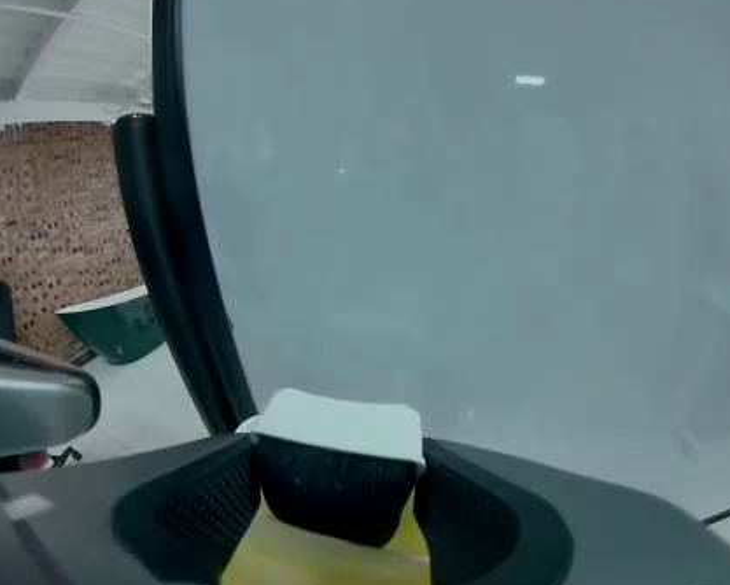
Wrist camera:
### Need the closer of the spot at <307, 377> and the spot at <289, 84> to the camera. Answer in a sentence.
From the camera's viewpoint, the closer of the spot at <307, 377> and the spot at <289, 84> is the spot at <289, 84>.

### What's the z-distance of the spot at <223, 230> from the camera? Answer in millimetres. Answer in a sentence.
The distance between the lens and the spot at <223, 230> is 94 millimetres.

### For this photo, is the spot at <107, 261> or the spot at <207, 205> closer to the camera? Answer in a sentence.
From the camera's viewpoint, the closer of the spot at <107, 261> and the spot at <207, 205> is the spot at <207, 205>.

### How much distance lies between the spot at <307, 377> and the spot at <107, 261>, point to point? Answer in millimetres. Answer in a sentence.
Going straight from the spot at <307, 377> to the spot at <107, 261> covers 3209 millimetres.

